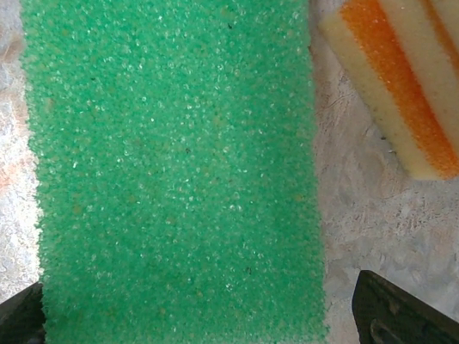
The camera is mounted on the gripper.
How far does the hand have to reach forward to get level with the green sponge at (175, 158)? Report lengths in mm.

7 millimeters.

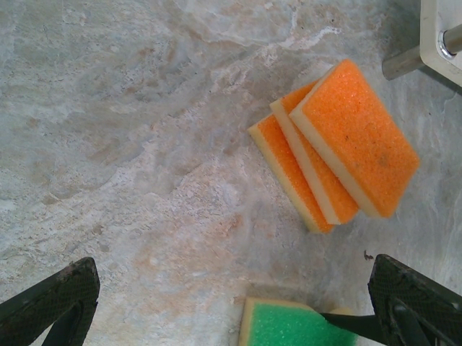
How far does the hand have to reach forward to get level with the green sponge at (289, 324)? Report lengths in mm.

76 millimeters.

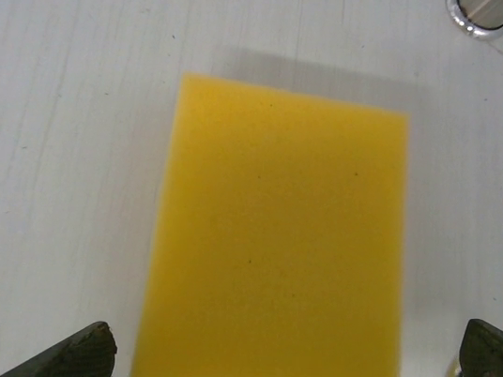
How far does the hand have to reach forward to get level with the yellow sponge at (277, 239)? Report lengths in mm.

17 millimeters.

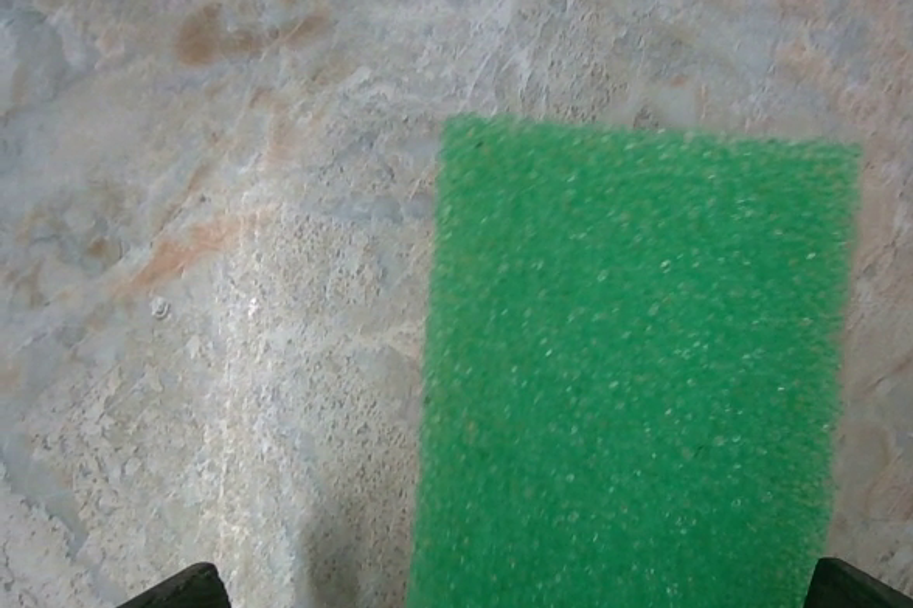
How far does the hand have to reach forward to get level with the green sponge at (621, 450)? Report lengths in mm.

30 millimeters.

